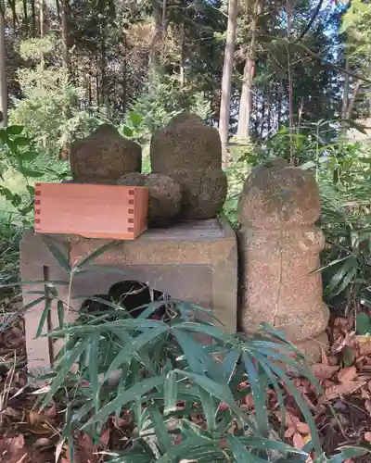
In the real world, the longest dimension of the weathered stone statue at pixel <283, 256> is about 0.51 m.
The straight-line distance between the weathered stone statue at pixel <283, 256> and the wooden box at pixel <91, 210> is 0.49 m.
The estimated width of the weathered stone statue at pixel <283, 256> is 0.20 m.
